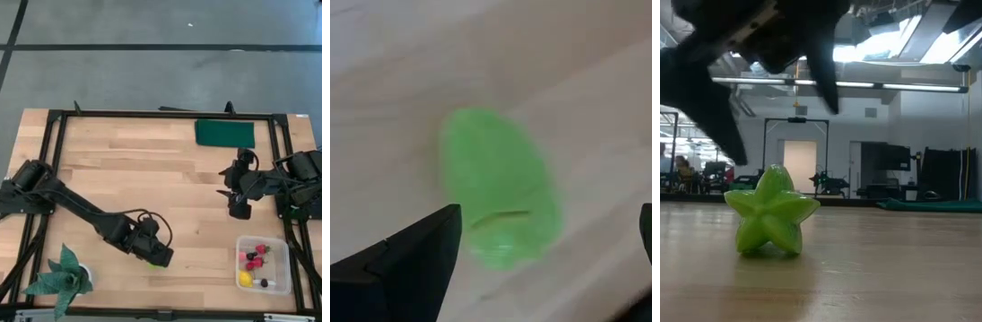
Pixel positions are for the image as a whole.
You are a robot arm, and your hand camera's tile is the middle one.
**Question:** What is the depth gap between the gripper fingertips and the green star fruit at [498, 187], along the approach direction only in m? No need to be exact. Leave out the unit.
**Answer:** 0.05

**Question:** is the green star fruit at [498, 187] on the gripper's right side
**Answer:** no

